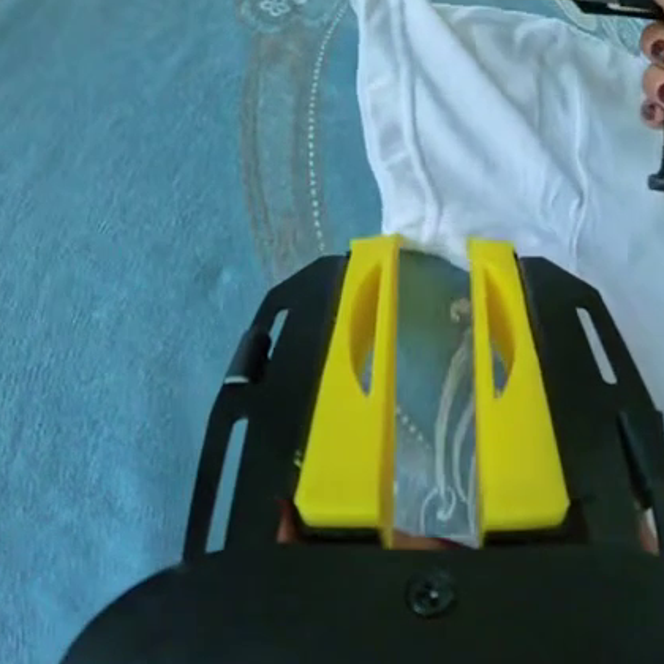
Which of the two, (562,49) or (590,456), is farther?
(562,49)

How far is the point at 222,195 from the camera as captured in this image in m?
0.219

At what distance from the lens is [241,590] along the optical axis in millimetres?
56

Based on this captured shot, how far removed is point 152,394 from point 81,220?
88 millimetres

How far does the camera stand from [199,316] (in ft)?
0.670

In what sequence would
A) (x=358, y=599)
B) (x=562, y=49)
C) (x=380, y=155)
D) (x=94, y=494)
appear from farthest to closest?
(x=562, y=49)
(x=380, y=155)
(x=94, y=494)
(x=358, y=599)

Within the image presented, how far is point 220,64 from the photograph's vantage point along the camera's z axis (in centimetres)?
23.4

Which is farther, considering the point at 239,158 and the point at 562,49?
the point at 562,49

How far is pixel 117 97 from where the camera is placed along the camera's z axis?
0.211 metres

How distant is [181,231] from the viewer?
0.687ft

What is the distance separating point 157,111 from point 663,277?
39.1cm

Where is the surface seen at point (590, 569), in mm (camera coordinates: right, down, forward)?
(32, 33, 48)

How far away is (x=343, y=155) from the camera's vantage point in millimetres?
244

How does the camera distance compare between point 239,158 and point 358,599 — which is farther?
point 239,158

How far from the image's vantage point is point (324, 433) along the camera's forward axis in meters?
0.079

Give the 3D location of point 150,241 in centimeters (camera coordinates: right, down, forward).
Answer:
(-8.8, -4.0, 20.4)

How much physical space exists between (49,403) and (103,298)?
2.06 inches

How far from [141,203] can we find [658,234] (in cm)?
39.0

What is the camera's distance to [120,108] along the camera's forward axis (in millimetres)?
211

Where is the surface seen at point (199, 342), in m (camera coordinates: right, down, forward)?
(-0.060, 0.006, 0.202)

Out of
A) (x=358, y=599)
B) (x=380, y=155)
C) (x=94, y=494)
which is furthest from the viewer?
(x=380, y=155)

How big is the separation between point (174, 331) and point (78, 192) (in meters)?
0.085

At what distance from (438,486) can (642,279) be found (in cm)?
23.6
